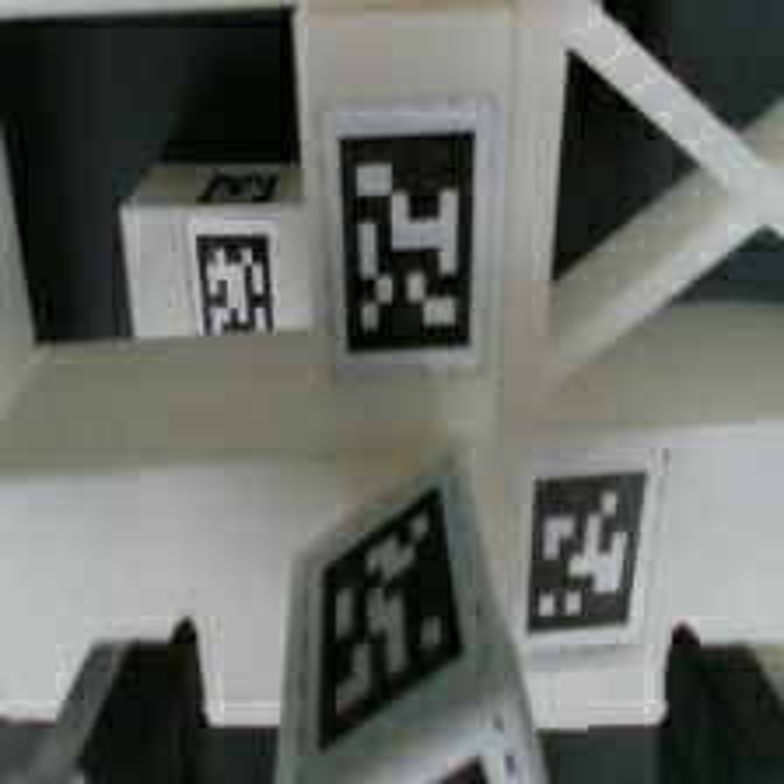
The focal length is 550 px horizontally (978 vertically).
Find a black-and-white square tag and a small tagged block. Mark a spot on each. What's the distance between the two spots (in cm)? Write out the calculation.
Black-and-white square tag: at (407, 197), depth ≈ 8.4 cm
Small tagged block: at (400, 666), depth ≈ 7.2 cm
Difference in the image plane ≈ 3.7 cm
Depth difference = 8.4 - 7.2 = 1.2 cm
Straight-line distance = √(difference in the image plane² + depth difference²) = √(3.7² + 1.2²) = 3.9 cm
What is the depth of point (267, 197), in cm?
16.2
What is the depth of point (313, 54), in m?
0.078
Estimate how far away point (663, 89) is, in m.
0.090
